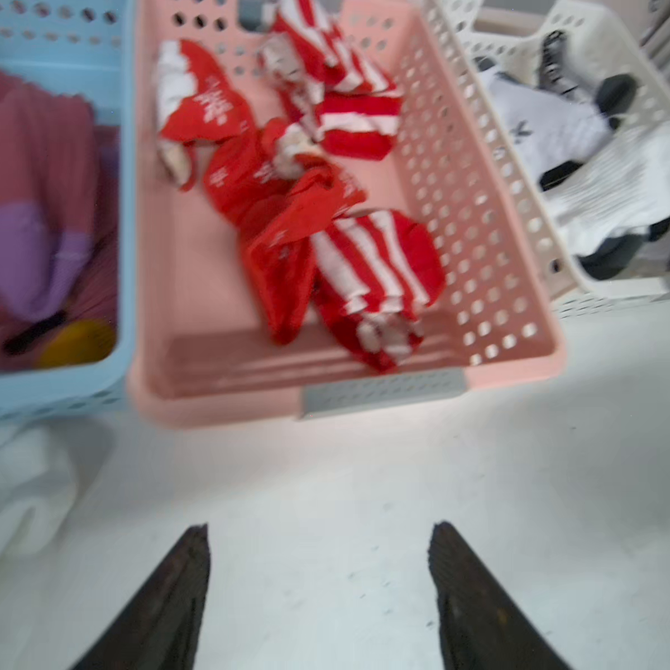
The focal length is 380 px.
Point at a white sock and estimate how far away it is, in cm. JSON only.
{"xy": [650, 175], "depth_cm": 24.7}
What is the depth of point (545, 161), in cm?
29.6
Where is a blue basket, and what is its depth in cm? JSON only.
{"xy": [58, 43], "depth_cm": 28.6}
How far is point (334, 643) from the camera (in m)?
0.194
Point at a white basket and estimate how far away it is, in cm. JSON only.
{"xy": [602, 47], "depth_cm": 38.2}
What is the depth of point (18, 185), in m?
0.165
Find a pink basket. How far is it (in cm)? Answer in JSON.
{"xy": [497, 315], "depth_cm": 23.3}
